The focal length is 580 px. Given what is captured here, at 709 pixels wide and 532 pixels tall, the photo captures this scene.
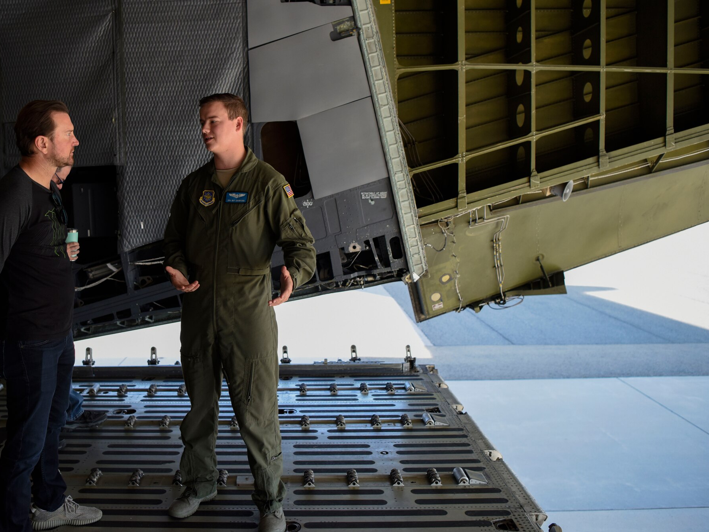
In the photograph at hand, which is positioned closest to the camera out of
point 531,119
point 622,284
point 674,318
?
point 531,119

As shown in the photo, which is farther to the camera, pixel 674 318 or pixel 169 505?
pixel 674 318

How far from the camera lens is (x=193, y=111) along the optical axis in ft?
13.7

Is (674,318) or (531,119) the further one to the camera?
(674,318)

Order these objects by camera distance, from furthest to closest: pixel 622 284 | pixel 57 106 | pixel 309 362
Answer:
pixel 622 284 → pixel 309 362 → pixel 57 106

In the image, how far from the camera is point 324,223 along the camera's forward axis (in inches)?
171

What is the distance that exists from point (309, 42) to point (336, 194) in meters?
1.09

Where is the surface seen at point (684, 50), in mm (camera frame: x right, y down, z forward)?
(3071, -2003, 5440)

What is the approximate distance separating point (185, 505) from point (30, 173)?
168 centimetres

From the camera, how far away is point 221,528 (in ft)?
8.89

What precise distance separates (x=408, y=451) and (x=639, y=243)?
379cm

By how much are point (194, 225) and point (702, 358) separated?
7.95 meters

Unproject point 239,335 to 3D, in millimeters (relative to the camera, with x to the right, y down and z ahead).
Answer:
(-517, 312, 2578)

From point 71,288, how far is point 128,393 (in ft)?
7.77

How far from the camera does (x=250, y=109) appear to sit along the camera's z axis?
13.6 feet

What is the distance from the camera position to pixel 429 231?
5.28m

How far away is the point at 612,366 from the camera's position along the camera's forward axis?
794cm

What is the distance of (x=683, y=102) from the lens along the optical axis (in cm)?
548

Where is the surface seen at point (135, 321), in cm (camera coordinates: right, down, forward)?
(-177, 45, 462)

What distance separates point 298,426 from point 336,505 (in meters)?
1.04

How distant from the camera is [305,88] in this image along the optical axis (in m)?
4.11

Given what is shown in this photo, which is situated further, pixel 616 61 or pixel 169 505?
pixel 616 61

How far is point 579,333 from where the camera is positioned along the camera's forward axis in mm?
9692
